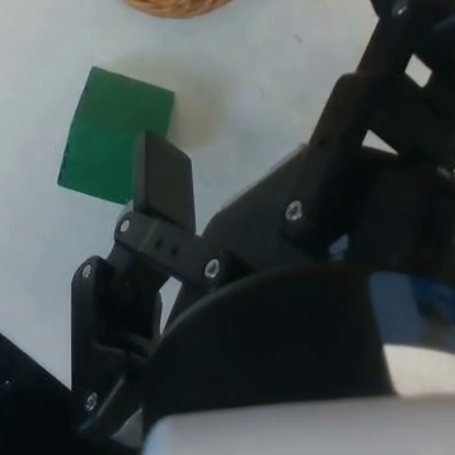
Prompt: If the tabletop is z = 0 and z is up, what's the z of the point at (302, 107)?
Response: 0.0 centimeters

